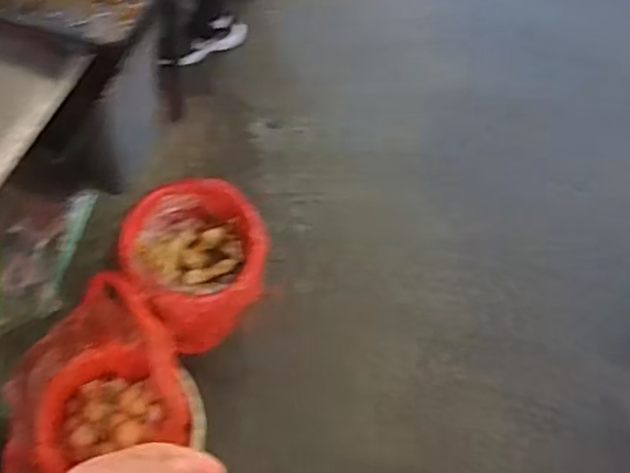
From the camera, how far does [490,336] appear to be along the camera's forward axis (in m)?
1.514

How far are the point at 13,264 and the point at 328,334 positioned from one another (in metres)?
0.701

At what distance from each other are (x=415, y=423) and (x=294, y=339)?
0.873ft

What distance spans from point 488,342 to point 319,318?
1.138 ft

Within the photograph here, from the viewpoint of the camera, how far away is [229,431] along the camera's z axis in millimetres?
1322

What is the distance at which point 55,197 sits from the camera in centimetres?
147.8

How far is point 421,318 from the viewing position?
1518 mm

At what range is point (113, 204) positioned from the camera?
5.105ft

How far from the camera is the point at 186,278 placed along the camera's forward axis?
49.56 inches

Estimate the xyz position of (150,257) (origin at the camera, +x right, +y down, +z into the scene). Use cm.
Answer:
(-32.7, 4.0, 127.0)

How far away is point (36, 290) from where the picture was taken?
4.550ft

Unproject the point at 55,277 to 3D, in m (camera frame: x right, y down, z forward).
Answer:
(-0.574, 0.092, 1.395)

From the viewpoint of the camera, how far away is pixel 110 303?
1135 millimetres

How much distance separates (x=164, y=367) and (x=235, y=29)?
3.615 feet

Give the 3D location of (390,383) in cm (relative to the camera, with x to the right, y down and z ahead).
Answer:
(12.4, 27.5, 140.4)

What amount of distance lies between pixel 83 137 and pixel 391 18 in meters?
1.030

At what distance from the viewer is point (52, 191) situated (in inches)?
57.91
